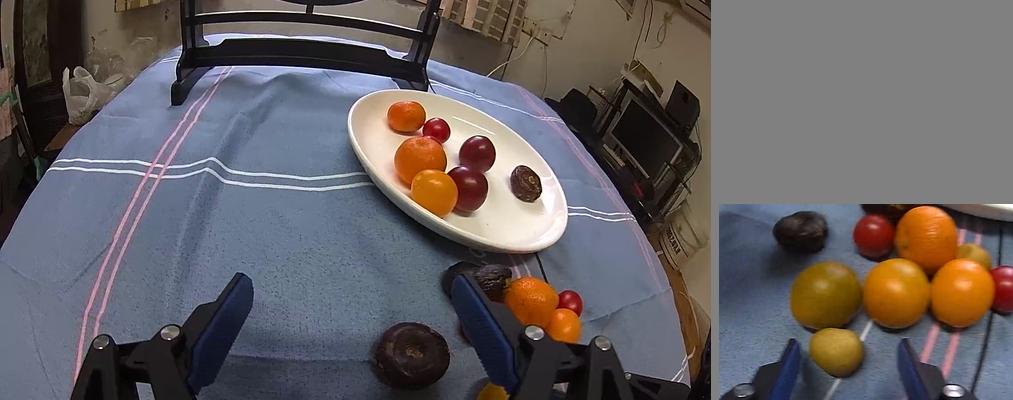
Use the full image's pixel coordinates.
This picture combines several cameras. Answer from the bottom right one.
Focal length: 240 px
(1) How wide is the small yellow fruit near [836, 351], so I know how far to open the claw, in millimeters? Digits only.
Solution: 29
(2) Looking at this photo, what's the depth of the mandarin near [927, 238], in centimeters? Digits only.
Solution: 13.6
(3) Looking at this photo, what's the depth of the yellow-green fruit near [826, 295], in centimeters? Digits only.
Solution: 12.3
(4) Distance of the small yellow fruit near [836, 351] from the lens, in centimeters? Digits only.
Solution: 11.6
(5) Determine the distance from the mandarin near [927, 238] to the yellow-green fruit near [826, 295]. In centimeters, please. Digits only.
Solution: 6.7
